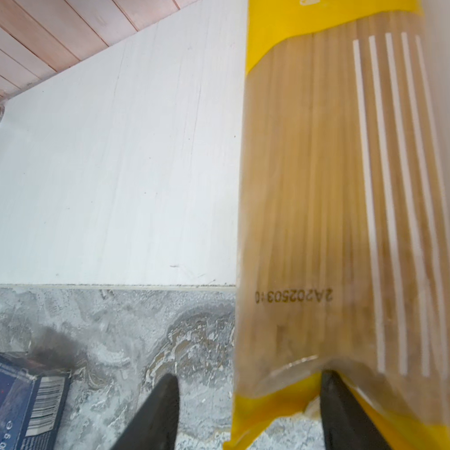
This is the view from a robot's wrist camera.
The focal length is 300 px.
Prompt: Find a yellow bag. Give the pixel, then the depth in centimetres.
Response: 341,189, 10 centimeters

